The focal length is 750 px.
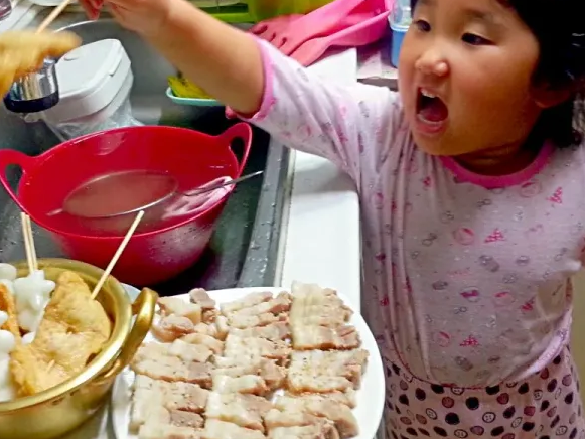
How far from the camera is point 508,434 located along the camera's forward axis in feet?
3.27

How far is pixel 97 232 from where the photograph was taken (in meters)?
0.89

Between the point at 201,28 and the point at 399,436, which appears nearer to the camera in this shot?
the point at 201,28

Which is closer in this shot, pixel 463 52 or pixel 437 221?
pixel 463 52

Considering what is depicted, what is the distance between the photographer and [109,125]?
1206 mm

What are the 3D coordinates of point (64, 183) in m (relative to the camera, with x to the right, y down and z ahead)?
(-0.30, -0.05, 0.99)

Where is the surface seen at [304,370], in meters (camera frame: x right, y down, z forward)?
(0.01, 0.14, 0.68)

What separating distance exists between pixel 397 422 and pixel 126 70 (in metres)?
0.71

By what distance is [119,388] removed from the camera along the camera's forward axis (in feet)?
2.19

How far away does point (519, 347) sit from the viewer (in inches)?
36.3

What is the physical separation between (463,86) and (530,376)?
420 mm

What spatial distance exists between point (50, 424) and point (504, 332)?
541 millimetres

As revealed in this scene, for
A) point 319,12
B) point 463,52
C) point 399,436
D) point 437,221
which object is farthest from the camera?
point 319,12

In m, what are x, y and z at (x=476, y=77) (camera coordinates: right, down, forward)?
(0.18, -0.14, 0.73)

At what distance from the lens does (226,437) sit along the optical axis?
0.61 metres

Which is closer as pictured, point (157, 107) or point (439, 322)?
point (439, 322)

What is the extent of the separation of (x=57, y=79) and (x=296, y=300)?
25.0 inches

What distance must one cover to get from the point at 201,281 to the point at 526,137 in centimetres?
42

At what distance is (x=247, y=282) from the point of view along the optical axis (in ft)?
2.67

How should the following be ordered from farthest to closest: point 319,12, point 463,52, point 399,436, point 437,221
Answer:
1. point 319,12
2. point 399,436
3. point 437,221
4. point 463,52

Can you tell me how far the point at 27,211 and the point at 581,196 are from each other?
63 cm

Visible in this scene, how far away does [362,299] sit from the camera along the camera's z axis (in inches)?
39.3

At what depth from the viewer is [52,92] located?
1.10m
